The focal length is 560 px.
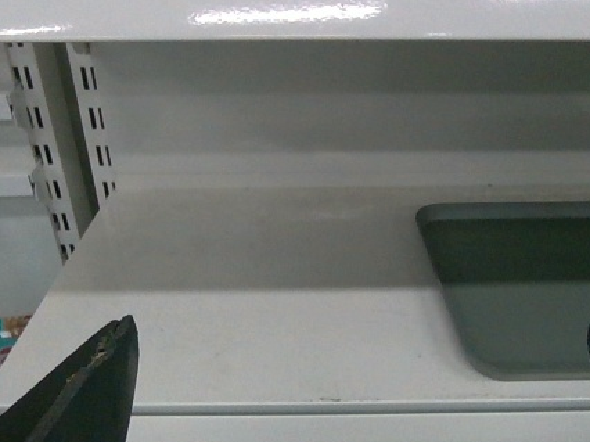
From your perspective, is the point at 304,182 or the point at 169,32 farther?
the point at 304,182

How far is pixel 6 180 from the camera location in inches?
26.57

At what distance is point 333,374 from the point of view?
16.90 inches

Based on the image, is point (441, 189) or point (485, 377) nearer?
point (485, 377)

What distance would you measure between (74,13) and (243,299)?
308mm

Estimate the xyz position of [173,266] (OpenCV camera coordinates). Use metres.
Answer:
(-0.120, 0.045, 0.560)

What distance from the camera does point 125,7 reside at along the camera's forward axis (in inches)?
10.14

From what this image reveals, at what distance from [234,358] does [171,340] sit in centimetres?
5.9

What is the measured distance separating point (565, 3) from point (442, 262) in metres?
0.33

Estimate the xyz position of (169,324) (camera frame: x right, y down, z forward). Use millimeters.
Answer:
(-107, 89, 485)

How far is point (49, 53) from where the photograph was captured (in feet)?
2.05

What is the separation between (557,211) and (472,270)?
16.6 cm

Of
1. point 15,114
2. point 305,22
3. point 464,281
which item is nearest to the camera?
point 305,22

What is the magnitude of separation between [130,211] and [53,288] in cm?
14.5

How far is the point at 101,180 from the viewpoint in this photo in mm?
695

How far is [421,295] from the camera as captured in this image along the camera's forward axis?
1.670ft

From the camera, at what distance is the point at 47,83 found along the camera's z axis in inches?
25.27

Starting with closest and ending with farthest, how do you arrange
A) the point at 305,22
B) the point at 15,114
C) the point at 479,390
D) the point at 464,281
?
the point at 305,22 < the point at 479,390 < the point at 464,281 < the point at 15,114

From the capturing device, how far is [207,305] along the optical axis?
1.663ft

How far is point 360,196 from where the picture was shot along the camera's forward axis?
0.67m

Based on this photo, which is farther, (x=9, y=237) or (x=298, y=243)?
(x=9, y=237)

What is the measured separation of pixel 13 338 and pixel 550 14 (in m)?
0.74

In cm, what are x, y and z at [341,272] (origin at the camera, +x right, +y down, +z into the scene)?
(4.5, 4.9, 54.4)
